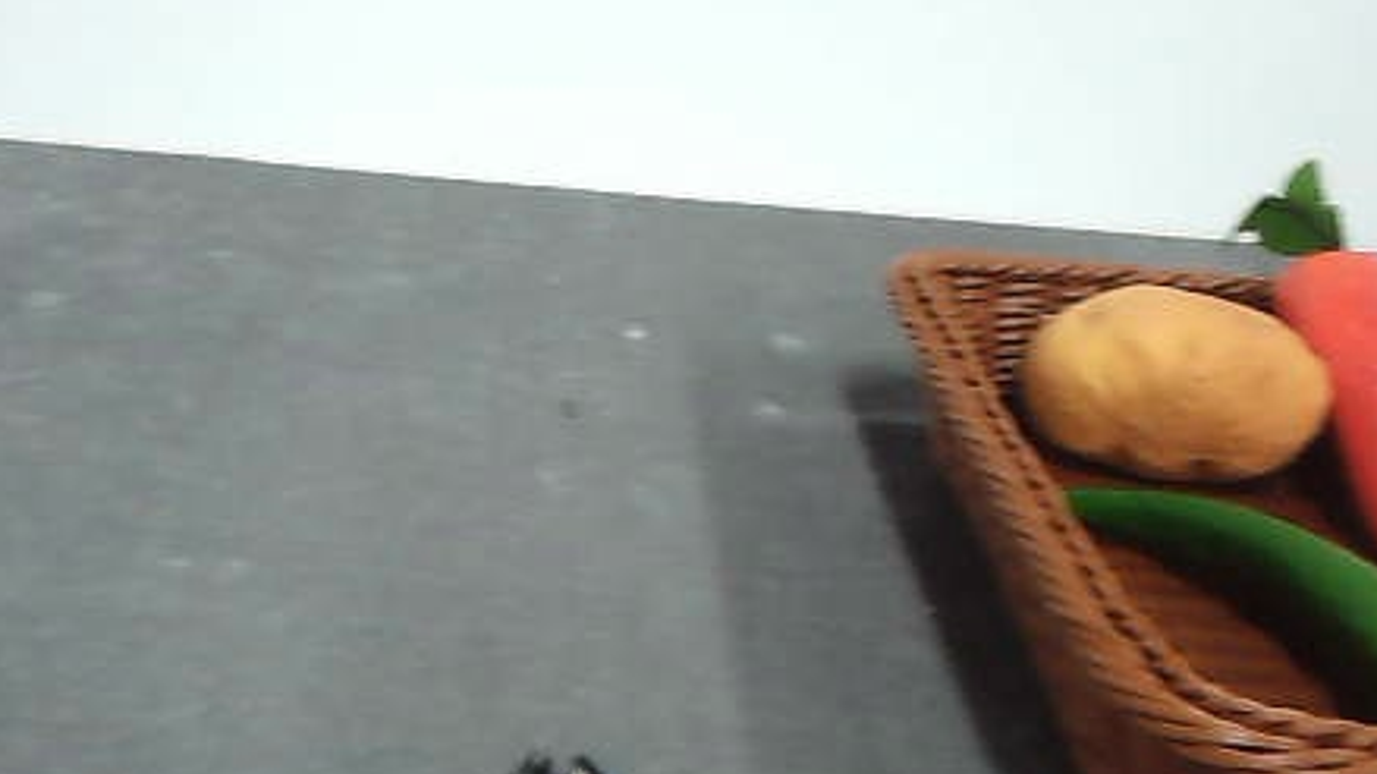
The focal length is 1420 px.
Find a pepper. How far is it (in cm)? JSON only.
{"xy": [1321, 593], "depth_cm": 37.7}
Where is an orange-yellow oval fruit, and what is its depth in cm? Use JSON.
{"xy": [1171, 379], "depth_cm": 45.3}
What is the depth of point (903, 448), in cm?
51.5
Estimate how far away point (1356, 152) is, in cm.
77.1
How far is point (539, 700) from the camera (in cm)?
36.5
